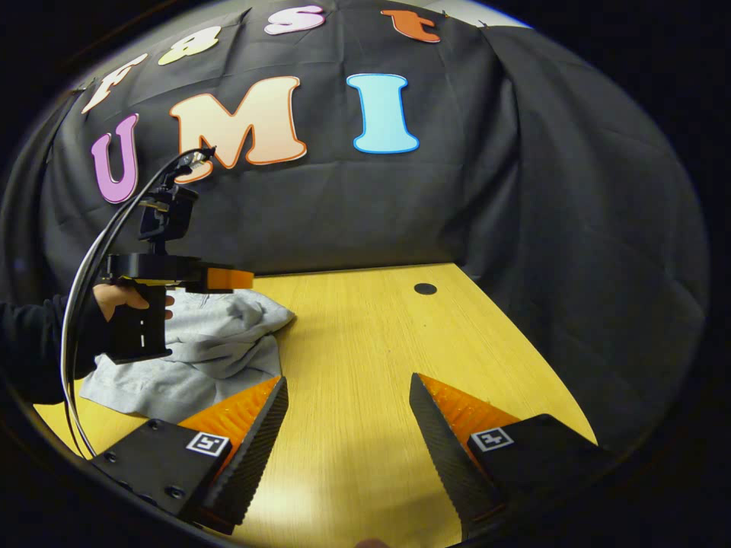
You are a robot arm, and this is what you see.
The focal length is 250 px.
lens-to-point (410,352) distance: 15.0 in
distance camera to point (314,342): 16.2 in
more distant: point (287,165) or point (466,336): Point (287,165)
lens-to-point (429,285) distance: 23.2 in
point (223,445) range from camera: 2.2 in
